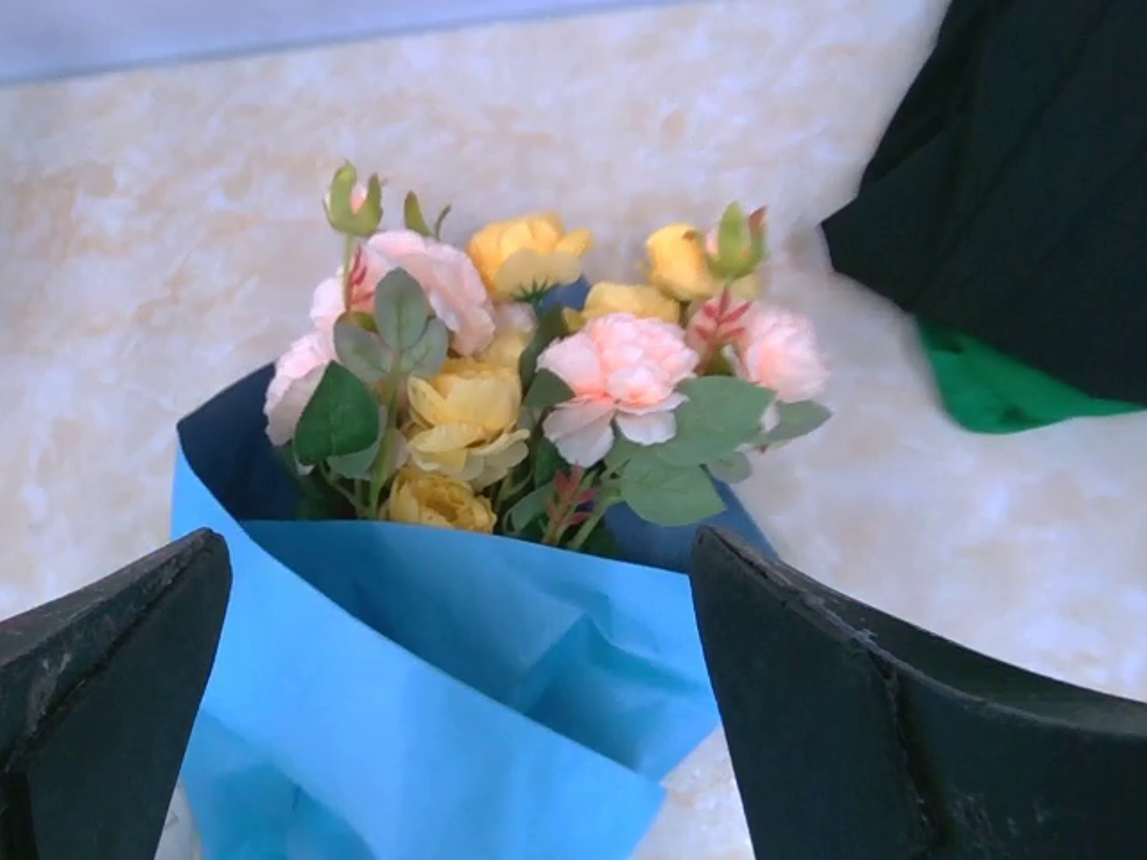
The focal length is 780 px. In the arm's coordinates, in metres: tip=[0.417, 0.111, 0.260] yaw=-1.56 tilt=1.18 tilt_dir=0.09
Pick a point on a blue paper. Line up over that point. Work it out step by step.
Blue paper: at (527, 681)
Where the gripper would land: (541, 612)
Gap right in the picture ≈ -0.007 m
Gap up in the picture ≈ -0.026 m
Picture right, in the arm's axes = (cos(yaw), sin(yaw)) = (cos(-1.56), sin(-1.56)) = (0.011, -1.000)
Picture up, in the arm's axes = (-sin(yaw), cos(yaw)) = (1.000, 0.011)
Move = gap right × picture right + gap up × picture up = -0.007 × (0.011, -1.000) + (-0.026) × (1.000, 0.011) = (-0.026, 0.007) m
New position = tip + move = (0.417, 0.111) + (-0.026, 0.007) = (0.391, 0.118) m
Length of the move = √((-0.026)² + 0.007²) = 0.027 m
Lined up before moving (within 0.02 m)? 0.027 ≥ 0.02, so no
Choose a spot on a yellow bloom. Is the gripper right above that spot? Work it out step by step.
Yellow bloom: at (432, 500)
Where the gripper would land: (541, 612)
Gap right in the picture ≈ -0.045 m
Gap up in the picture ≈ 0.046 m
Picture right, in the arm's axes = (cos(yaw), sin(yaw)) = (cos(-1.56), sin(-1.56)) = (0.011, -1.000)
Picture up, in the arm's axes = (-sin(yaw), cos(yaw)) = (1.000, 0.011)
Move = gap right × picture right + gap up × picture up = -0.045 × (0.011, -1.000) + 0.046 × (1.000, 0.011) = (0.046, 0.046) m
New position = tip + move = (0.417, 0.111) + (0.046, 0.046) = (0.463, 0.157) m
Length of the move = √(0.046² + 0.046²) = 0.065 m
Lined up (within 0.02 m)? 0.065 ≥ 0.02, so no
